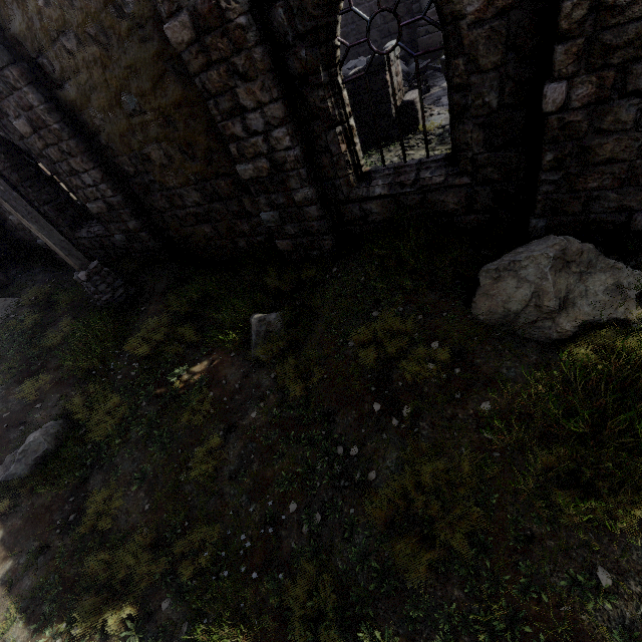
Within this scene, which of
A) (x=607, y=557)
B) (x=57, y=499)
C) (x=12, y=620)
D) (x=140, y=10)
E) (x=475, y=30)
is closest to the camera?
(x=607, y=557)

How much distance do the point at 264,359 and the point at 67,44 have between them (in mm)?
6516

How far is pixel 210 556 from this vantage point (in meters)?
4.14

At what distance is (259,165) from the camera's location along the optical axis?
5.60 metres

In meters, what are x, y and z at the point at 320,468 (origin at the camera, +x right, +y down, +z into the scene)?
(-0.01, 1.97, 4.27)

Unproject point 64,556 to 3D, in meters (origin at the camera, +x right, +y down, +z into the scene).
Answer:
(-3.71, 3.40, 4.64)

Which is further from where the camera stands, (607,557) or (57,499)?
(57,499)

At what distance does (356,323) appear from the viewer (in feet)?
17.0

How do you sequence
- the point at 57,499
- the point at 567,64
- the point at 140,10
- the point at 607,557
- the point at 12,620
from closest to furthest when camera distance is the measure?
1. the point at 607,557
2. the point at 567,64
3. the point at 12,620
4. the point at 140,10
5. the point at 57,499

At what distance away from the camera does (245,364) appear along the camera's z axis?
242 inches

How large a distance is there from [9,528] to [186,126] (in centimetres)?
744

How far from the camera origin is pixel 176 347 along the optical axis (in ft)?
22.4

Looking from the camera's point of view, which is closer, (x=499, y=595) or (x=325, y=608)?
(x=499, y=595)

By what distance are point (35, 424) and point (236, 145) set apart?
273 inches

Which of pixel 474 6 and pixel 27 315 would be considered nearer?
pixel 474 6

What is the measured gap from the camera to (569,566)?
2.62m

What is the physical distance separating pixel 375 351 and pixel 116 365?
5.65 meters

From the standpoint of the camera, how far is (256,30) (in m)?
4.23

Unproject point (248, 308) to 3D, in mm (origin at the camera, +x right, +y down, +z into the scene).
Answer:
(-1639, -283, 7234)

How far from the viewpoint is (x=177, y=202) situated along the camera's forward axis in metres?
7.64

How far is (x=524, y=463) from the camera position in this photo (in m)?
3.15

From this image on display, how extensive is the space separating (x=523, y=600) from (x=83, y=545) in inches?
221

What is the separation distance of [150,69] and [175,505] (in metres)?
7.01
